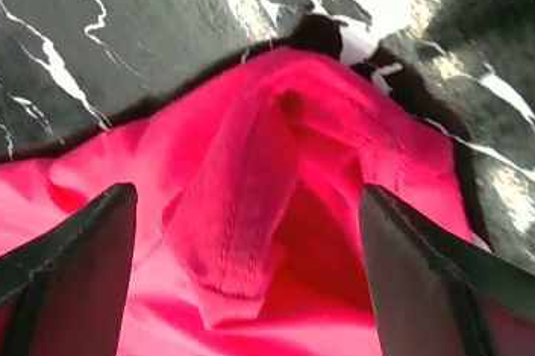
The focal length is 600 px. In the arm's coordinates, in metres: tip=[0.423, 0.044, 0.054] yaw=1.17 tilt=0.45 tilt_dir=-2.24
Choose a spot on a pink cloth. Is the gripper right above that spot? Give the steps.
Pink cloth: at (293, 355)
Where the gripper would land: (292, 118)
Gap right in the picture ≈ 0.006 m
Gap up in the picture ≈ -0.152 m
Picture right, in the arm's axes = (cos(yaw), sin(yaw)) = (cos(1.17), sin(1.17)) = (0.390, 0.921)
Picture up, in the arm's axes = (-sin(yaw), cos(yaw)) = (-0.921, 0.390)
Move = gap right × picture right + gap up × picture up = 0.006 × (0.390, 0.921) + (-0.152) × (-0.921, 0.390) = (0.142, -0.054) m
Goal = tip + move = (0.423, 0.044) + (0.142, -0.054) = (0.565, -0.010) m
Distance to move = √(0.142² + (-0.054)²) = 0.152 m
Lined up (within 0.02 m)? 0.152 ≥ 0.02, so no
